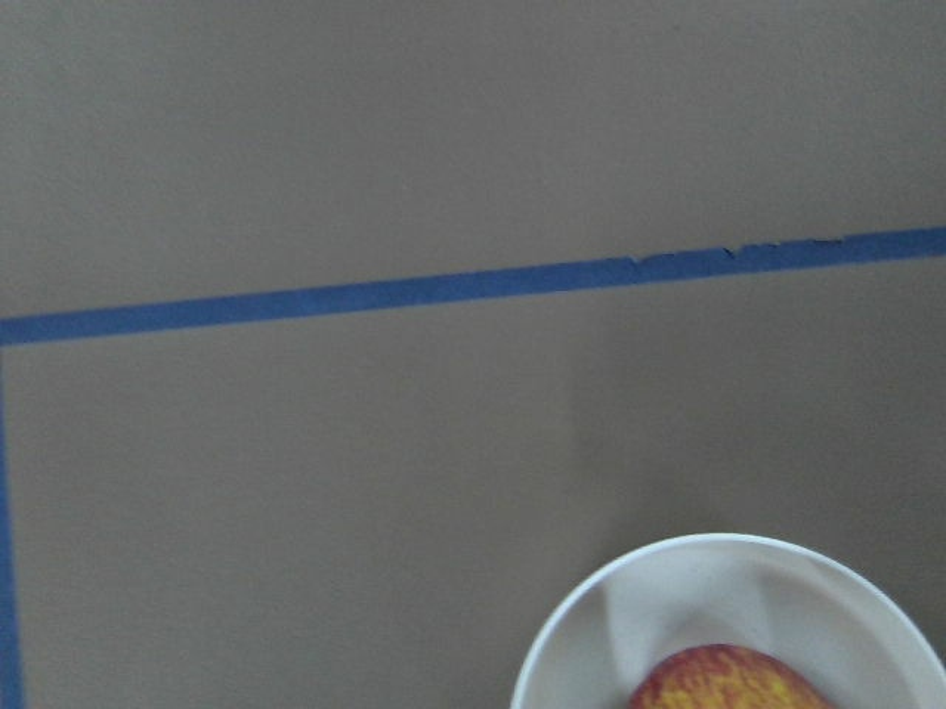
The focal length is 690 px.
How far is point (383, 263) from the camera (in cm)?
23.7
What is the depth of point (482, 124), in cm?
23.8
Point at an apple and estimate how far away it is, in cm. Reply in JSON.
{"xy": [707, 675], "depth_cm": 20.4}
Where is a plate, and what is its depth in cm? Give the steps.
Position in the image: (773, 597)
Opposite edges: (547, 621), (909, 621)
Size in pixels = 909 − 547 = 362 px
Real size ≈ 9.9 cm
Depth = focal length × real size ÷ size in pixels = 690 × 9.9 ÷ 362 = 18.9 cm
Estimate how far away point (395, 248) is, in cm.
23.7
